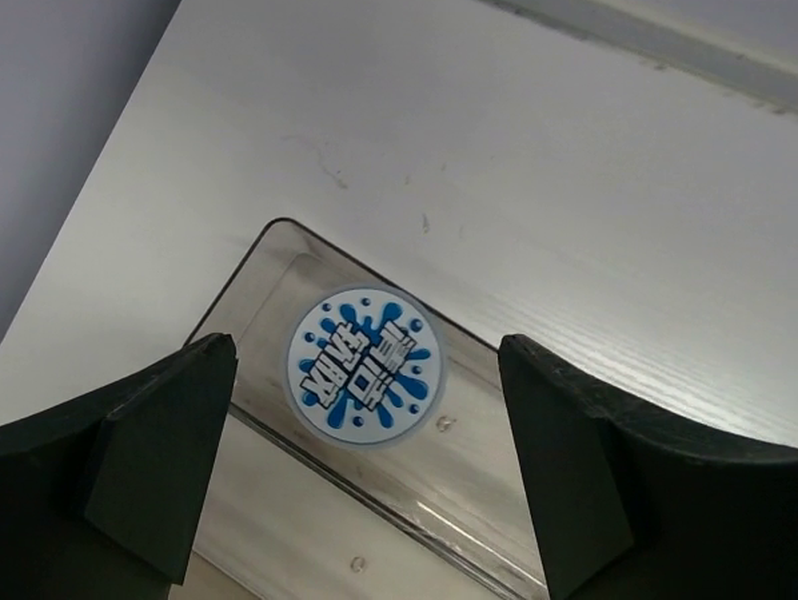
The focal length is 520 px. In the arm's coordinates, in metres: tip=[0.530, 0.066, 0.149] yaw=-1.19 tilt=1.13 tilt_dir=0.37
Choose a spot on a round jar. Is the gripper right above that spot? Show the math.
Round jar: at (363, 368)
Spot straight below the gripper: (367, 360)
Error right in the picture ≈ -0.001 m
Error up in the picture ≈ -0.004 m
Picture right, in the arm's axes = (cos(yaw), sin(yaw)) = (cos(-1.19), sin(-1.19)) = (0.372, -0.928)
Picture up, in the arm's axes = (-sin(yaw), cos(yaw)) = (0.928, 0.372)
Move = error right · picture right + error up · picture up = -0.001 · (0.372, -0.928) + (-0.004) · (0.928, 0.372) = (-0.004, -0.001) m
New position = tip + move = (0.530, 0.066) + (-0.004, -0.001) = (0.526, 0.065) m
Length of the move = √((-0.004)² + (-0.001)²) = 0.004 m
Lined up (within 0.02 m)? 0.004 < 0.02, so yes
